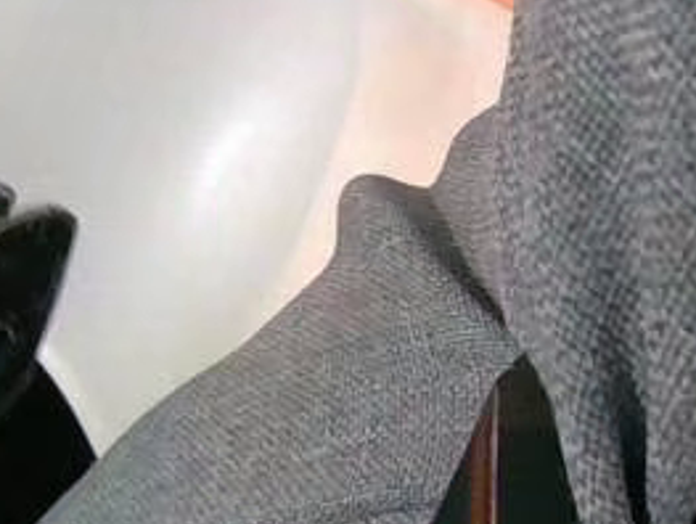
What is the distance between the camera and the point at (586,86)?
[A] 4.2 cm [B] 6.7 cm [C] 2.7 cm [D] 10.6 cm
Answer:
[B] 6.7 cm
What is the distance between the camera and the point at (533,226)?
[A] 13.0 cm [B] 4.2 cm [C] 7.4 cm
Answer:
[C] 7.4 cm
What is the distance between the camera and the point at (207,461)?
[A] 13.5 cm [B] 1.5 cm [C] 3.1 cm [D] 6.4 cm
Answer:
[A] 13.5 cm
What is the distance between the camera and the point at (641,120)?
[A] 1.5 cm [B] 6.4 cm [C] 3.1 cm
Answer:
[B] 6.4 cm
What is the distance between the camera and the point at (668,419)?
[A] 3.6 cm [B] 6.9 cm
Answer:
[B] 6.9 cm
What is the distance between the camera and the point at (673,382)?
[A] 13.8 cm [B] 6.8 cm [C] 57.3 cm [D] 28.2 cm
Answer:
[B] 6.8 cm
